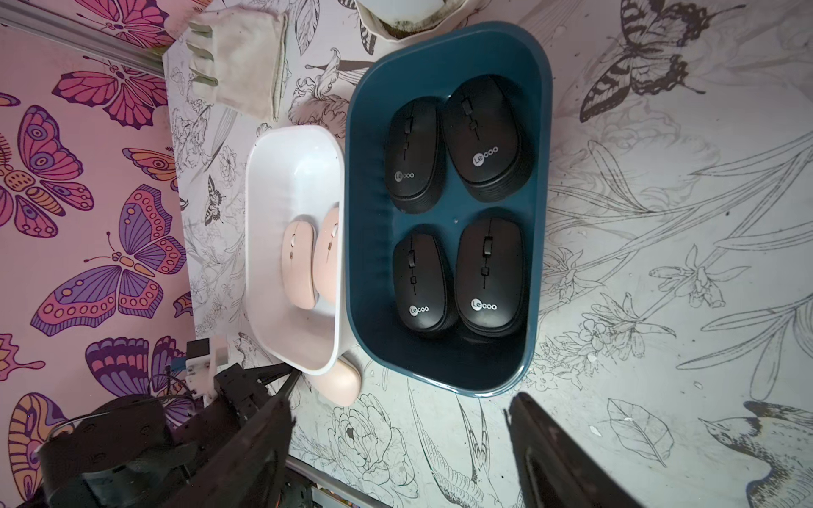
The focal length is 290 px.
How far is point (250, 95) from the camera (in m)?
0.433
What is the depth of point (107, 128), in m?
0.580
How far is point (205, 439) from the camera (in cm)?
29.0
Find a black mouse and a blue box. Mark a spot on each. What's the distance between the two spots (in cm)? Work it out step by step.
Black mouse: pixel (487, 142), depth ~ 22.4 cm
Blue box: pixel (475, 365), depth ~ 23.6 cm
Difference in the image plane ~ 16.8 cm
Depth difference = 23.6 - 22.4 = 1.2 cm
Straight-line distance = sqrt(difference in the image plane**2 + depth difference**2) = sqrt(16.8**2 + 1.2**2) = 16.8 cm
